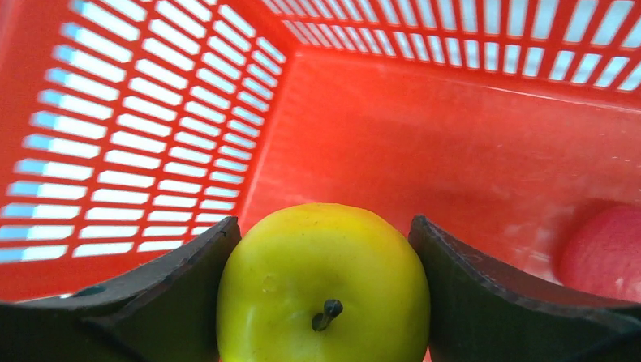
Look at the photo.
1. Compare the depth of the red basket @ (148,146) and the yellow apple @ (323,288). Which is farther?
the red basket
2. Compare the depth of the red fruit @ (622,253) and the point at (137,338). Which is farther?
the red fruit @ (622,253)
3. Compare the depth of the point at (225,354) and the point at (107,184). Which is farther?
the point at (107,184)
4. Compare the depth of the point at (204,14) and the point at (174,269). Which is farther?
the point at (204,14)
